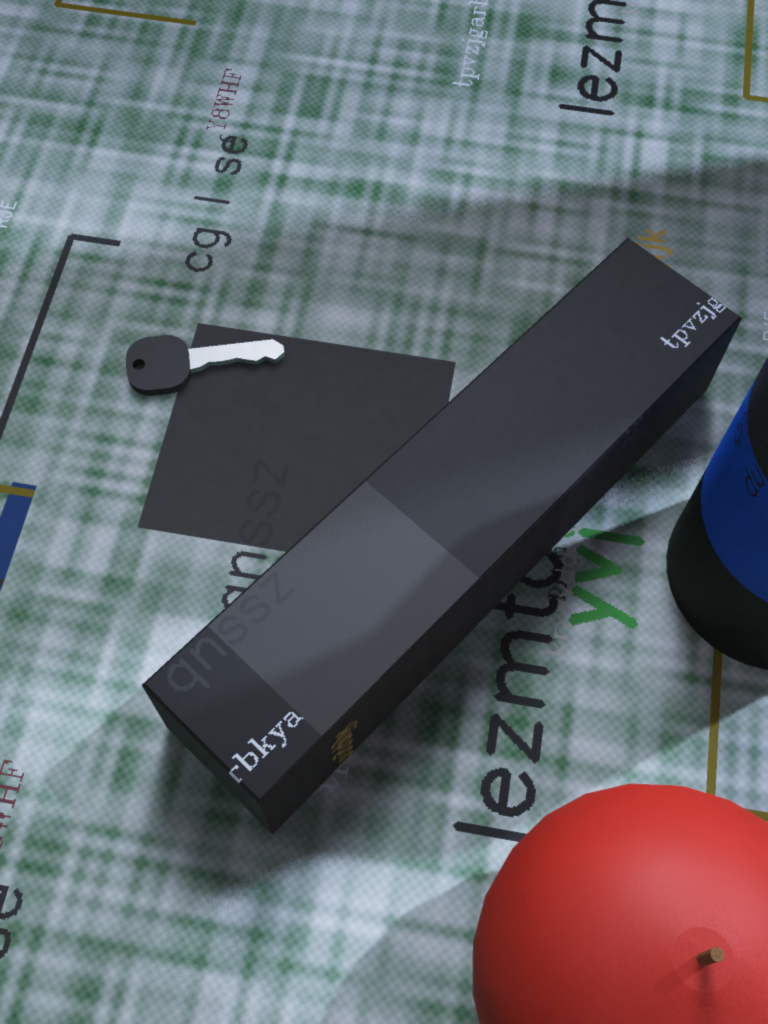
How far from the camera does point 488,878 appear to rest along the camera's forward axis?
11.74 inches

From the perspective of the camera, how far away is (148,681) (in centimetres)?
27.9

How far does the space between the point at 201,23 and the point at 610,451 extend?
9.56 inches

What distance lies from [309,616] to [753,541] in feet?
0.356

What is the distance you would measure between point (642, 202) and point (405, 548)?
0.572 feet

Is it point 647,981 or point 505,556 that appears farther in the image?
point 505,556

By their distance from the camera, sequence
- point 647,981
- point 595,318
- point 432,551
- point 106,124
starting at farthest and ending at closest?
point 106,124 → point 595,318 → point 432,551 → point 647,981

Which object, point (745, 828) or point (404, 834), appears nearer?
point (745, 828)

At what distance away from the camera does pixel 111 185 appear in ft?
1.302

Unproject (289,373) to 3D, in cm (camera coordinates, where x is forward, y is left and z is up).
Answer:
(36.4, 3.0, 4.4)

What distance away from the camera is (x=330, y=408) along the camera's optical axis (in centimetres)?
35.9

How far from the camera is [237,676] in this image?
28.0 cm

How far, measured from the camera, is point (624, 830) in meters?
0.238

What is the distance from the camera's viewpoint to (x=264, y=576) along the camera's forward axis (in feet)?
0.955

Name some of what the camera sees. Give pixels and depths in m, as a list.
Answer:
- key [182,361]: 0.362 m

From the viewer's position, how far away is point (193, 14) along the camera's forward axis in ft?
1.421

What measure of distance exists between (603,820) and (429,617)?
68 mm

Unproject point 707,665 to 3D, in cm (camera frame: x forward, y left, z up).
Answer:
(32.4, -9.1, -4.3)
